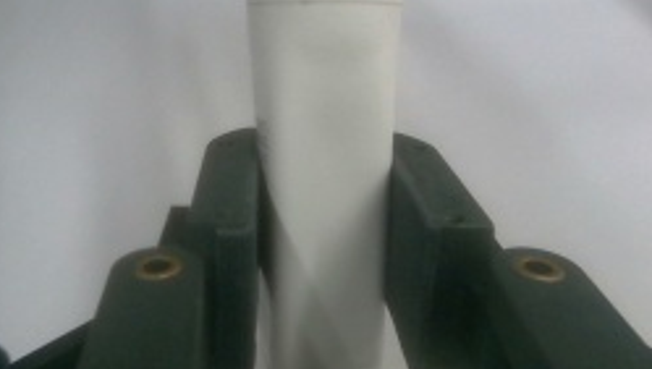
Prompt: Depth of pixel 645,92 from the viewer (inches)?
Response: Its depth is about 9.9 inches.

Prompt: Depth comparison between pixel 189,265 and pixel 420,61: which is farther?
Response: The farther one is pixel 420,61.

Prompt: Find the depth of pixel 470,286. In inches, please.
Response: The depth is 2.9 inches.

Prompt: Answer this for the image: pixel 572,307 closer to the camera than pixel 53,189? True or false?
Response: True.

